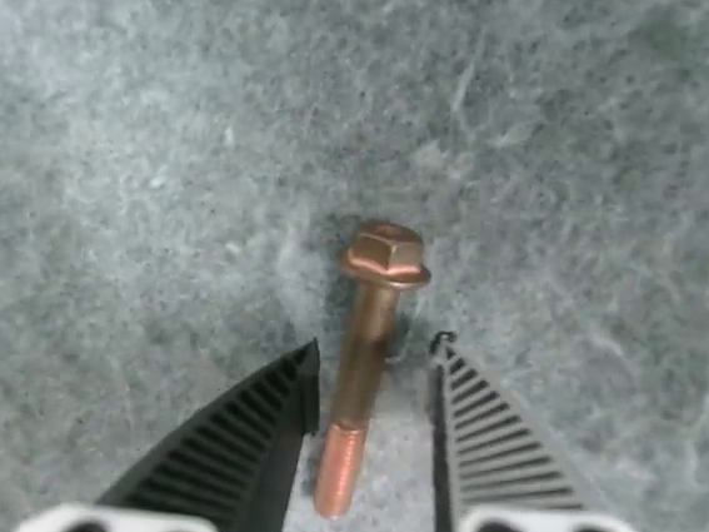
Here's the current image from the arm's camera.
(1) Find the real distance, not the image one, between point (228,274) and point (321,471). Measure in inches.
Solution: 2.1
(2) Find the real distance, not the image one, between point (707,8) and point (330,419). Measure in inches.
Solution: 4.5
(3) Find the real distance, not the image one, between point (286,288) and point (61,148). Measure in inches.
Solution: 2.5
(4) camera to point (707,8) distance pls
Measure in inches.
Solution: 4.4
